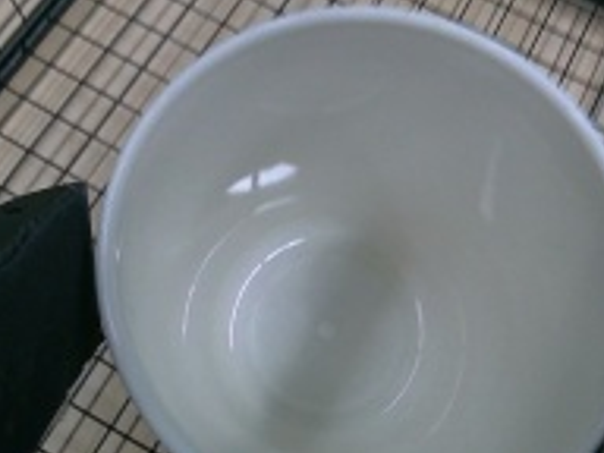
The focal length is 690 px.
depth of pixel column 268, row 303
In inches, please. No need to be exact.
5 in
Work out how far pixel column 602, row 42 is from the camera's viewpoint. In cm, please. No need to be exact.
22 cm
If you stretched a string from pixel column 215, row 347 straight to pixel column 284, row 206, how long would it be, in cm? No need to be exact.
3 cm
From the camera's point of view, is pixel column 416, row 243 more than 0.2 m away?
no
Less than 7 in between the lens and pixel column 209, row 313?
yes
